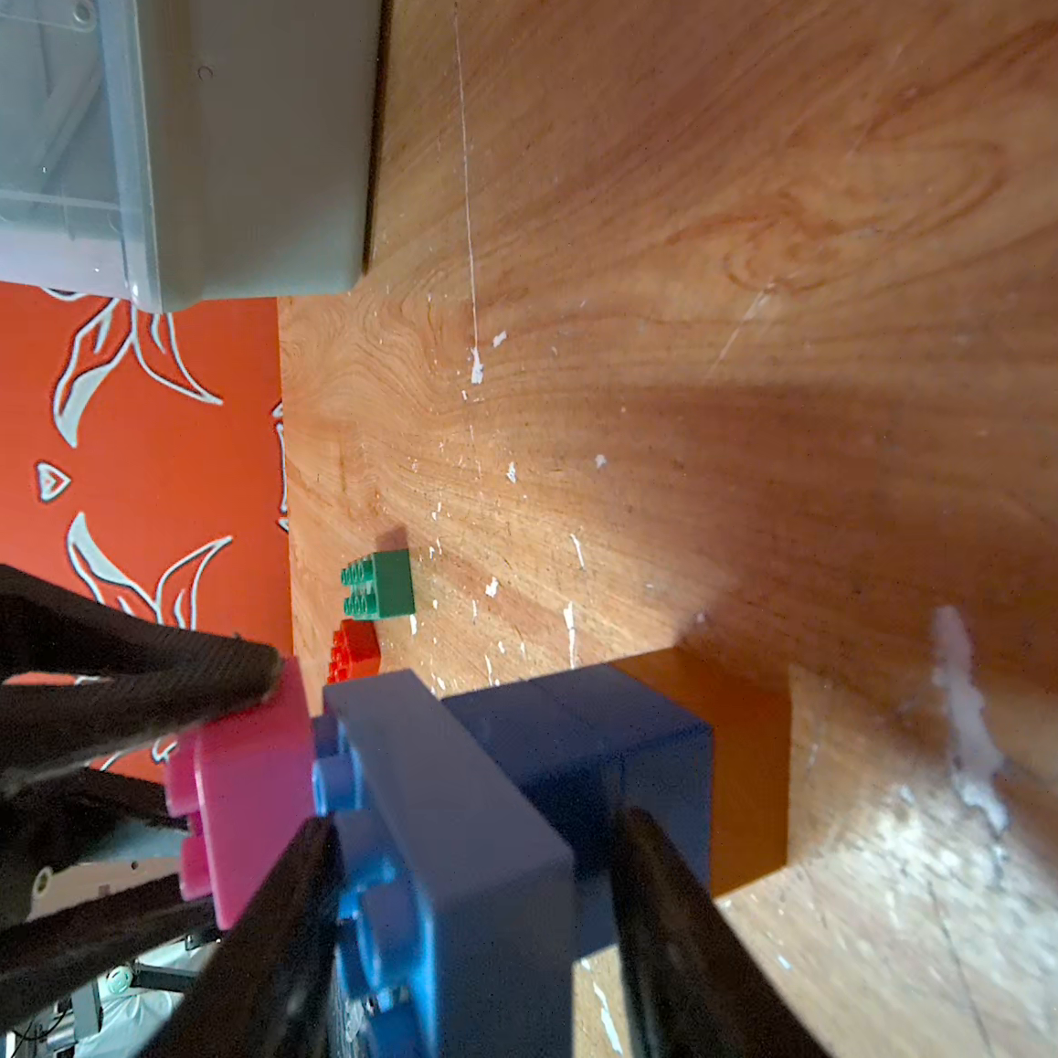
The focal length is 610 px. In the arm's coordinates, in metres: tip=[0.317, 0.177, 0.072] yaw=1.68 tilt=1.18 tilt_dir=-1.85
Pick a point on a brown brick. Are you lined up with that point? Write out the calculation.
Brown brick: at (740, 769)
Going straight down, the gripper lands at: (700, 782)
Offset right in the image: about 0.005 m
Offset up in the image: about 0.005 m
Image right, in the arm's axes = (cos(yaw), sin(yaw)) = (cos(1.68), sin(1.68)) = (-0.109, 0.994)
Image up, in the arm's axes = (-sin(yaw), cos(yaw)) = (-0.994, -0.109)
Move = offset right * image right + offset up * image up = 0.005 * (-0.109, 0.994) + 0.005 * (-0.994, -0.109) = (-0.006, 0.004) m
New position = tip + move = (0.317, 0.177) + (-0.006, 0.004) = (0.311, 0.181) m
Distance to move = sqrt((-0.006)^2 + 0.004^2) = 0.007 m
Lined up (within 0.02 m)? 0.007 < 0.02, so yes
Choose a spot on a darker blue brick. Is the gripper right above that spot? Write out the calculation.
Darker blue brick: at (585, 769)
Going straight down, the gripper lands at: (700, 782)
Offset right in the image: about 0.004 m
Offset up in the image: about 0.012 m
Image right, in the arm's axes = (cos(yaw), sin(yaw)) = (cos(1.68), sin(1.68)) = (-0.109, 0.994)
Image up, in the arm's axes = (-sin(yaw), cos(yaw)) = (-0.994, -0.109)
Move = offset right * image right + offset up * image up = 0.004 * (-0.109, 0.994) + 0.012 * (-0.994, -0.109) = (-0.012, 0.003) m
New position = tip + move = (0.317, 0.177) + (-0.012, 0.003) = (0.305, 0.180) m
Distance to move = sqrt((-0.012)^2 + 0.003^2) = 0.012 m
Lined up (within 0.02 m)? 0.012 < 0.02, so yes
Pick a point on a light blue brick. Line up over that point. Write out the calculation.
Light blue brick: at (454, 842)
Going straight down, the gripper lands at: (700, 782)
Offset right in the image: about 0.014 m, after correcting for the viewing angle (in raw pixels, the point is left of the landing spot)
Offset up in the image: about 0.012 m, after correcting for the viewing angle (in raw pixels, the point is below the landing spot)
Image right, in the arm's axes = (cos(yaw), sin(yaw)) = (cos(1.68), sin(1.68)) = (-0.109, 0.994)
Image up, in the arm's axes = (-sin(yaw), cos(yaw)) = (-0.994, -0.109)
Move = offset right * image right + offset up * image up = 0.014 * (-0.109, 0.994) + 0.012 * (-0.994, -0.109) = (-0.013, 0.013) m
New position = tip + move = (0.317, 0.177) + (-0.013, 0.013) = (0.304, 0.190) m
Distance to move = sqrt((-0.013)^2 + 0.013^2) = 0.018 m
Lined up before the move (within 0.02 m)? 0.018 < 0.02, so yes
